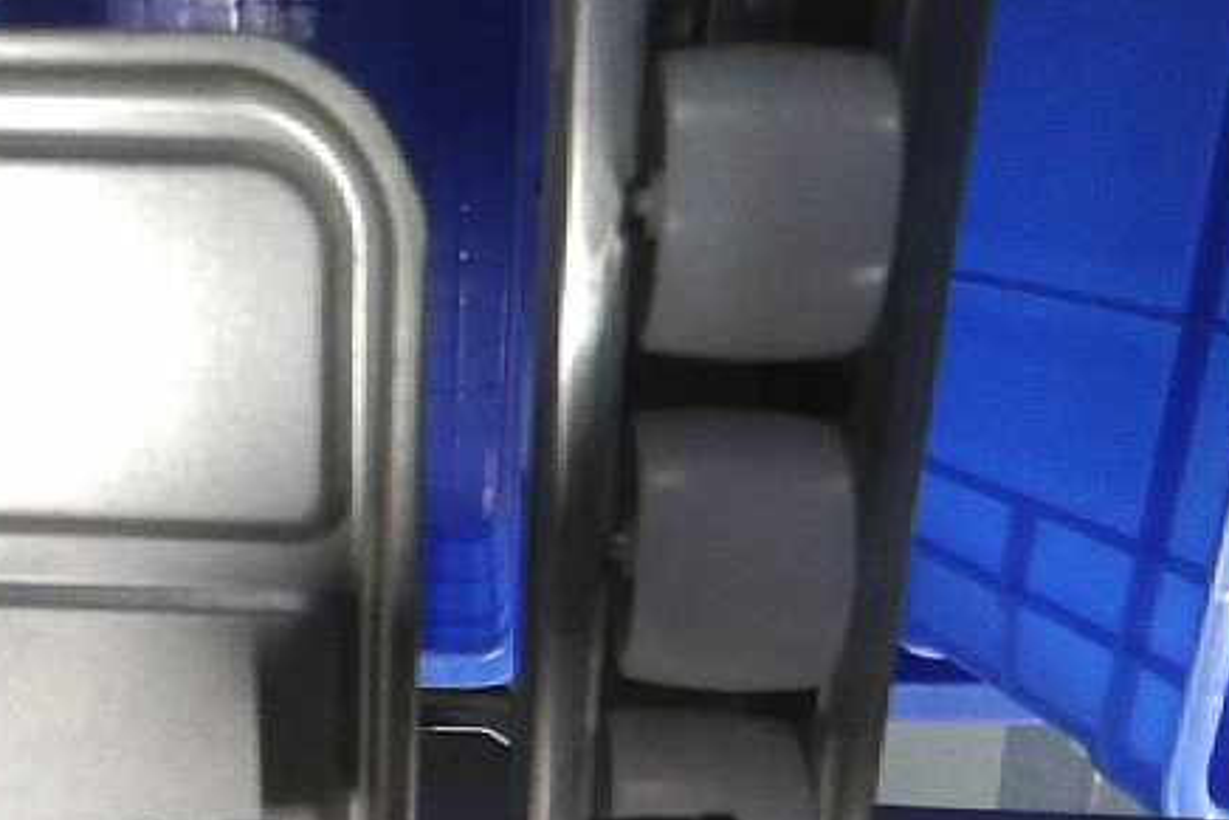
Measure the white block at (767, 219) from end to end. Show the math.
Physical span ~ 3.0 cm
Endpoints: (759, 360), (778, 45)
Apparent span = sqrt((778 - 759)**2 + (360 - 45)**2) = 316 px
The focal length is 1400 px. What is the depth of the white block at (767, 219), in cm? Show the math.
Distance from the camera = focal length * physical span / apparent span = 1400 * 3.0 / 316 = 13.3 cm
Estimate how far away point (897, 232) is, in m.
0.138
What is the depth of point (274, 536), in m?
0.138
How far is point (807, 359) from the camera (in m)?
0.143
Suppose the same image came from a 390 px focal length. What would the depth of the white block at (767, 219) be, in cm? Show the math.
Distance from the camera = focal length * physical span / apparent span = 390 * 3.0 / 316 = 3.7 cm
